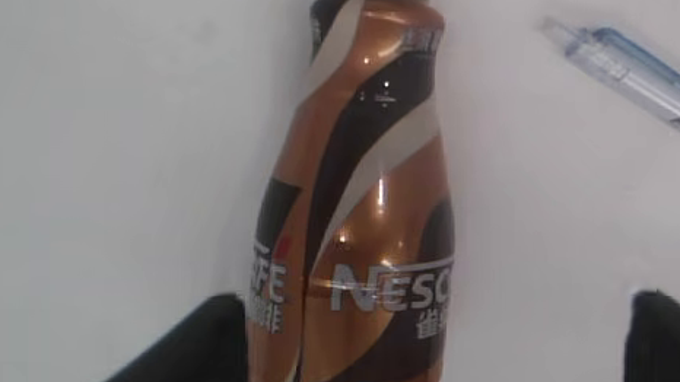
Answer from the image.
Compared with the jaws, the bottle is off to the left.
